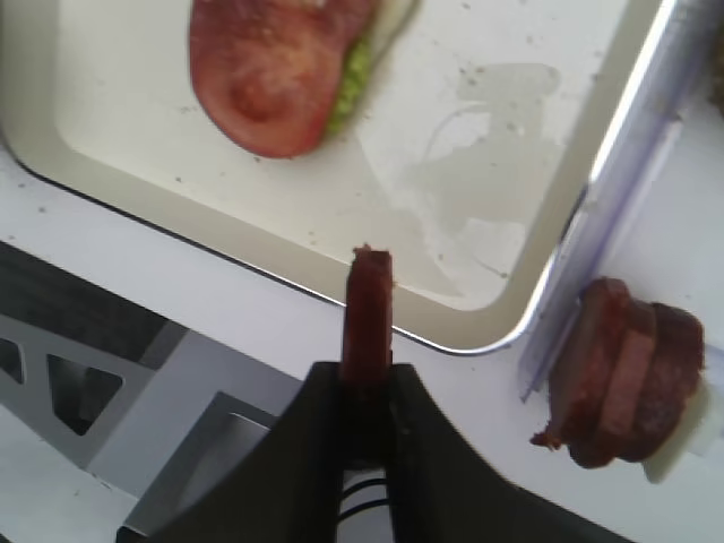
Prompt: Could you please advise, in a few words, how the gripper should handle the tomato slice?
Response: Gently, with a light grip

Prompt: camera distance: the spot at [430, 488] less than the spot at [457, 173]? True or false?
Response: True

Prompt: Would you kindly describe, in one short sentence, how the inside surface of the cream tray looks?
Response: It looks smooth and glossy, with patches of reflected light.

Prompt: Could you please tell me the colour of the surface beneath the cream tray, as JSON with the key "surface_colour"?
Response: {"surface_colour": "white"}

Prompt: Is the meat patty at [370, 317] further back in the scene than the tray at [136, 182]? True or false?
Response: False

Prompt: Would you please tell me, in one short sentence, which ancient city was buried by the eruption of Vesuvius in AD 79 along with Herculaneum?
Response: Pompeii was buried along with Herculaneum.

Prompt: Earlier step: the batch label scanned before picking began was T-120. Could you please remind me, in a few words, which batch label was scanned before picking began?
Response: Batch label T-120

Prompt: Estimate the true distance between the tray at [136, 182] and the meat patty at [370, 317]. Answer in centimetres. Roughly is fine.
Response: 20

